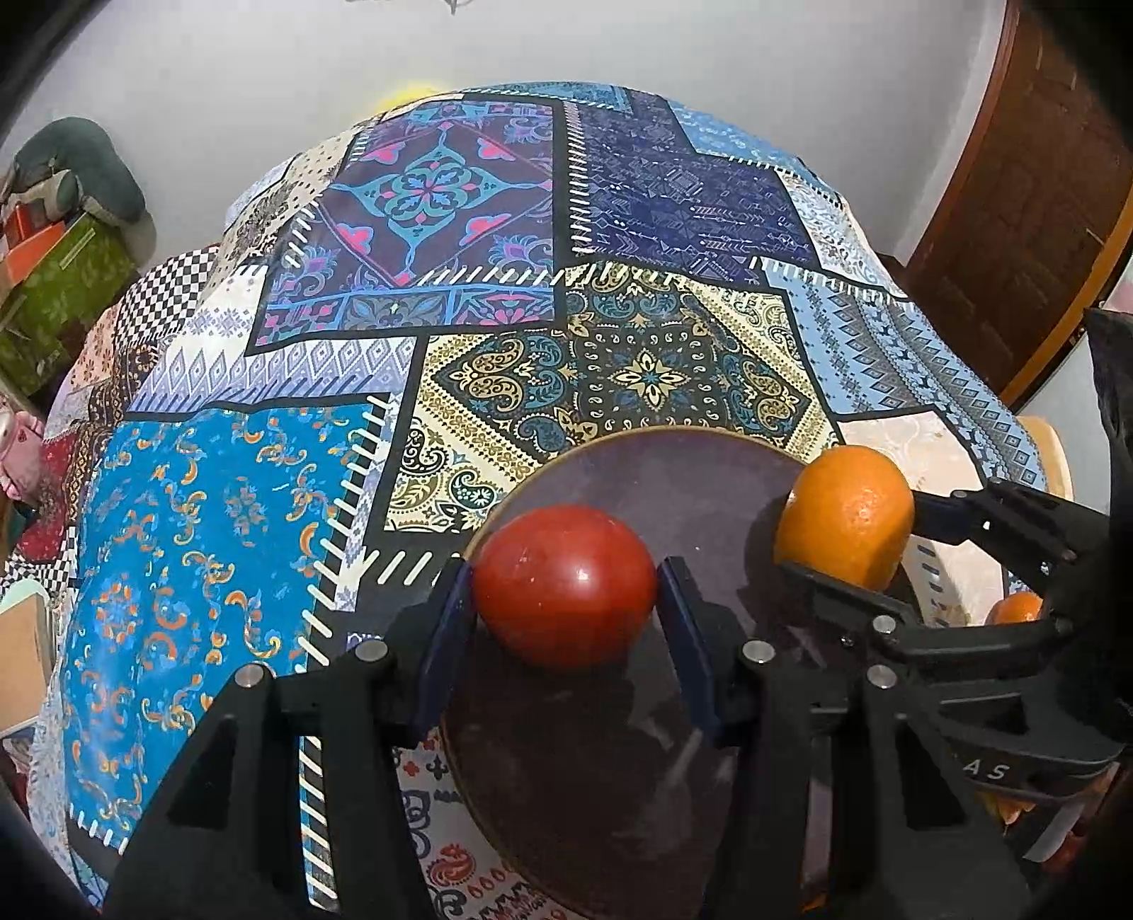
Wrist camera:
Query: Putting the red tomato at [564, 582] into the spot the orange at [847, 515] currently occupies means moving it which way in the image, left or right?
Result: right
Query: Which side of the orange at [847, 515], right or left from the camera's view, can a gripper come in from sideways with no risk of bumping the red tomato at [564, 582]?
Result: right
